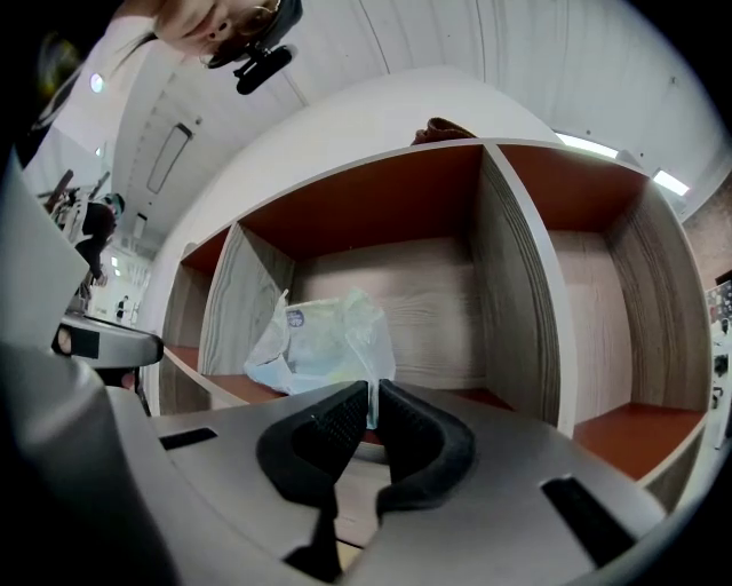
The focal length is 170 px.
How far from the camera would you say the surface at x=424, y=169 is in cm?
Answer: 14.0
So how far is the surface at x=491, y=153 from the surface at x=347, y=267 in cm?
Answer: 23.3
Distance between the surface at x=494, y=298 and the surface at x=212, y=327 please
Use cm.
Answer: 31.5
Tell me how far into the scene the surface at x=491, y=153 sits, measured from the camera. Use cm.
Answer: 9.9
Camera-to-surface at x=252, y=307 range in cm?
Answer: 22.5
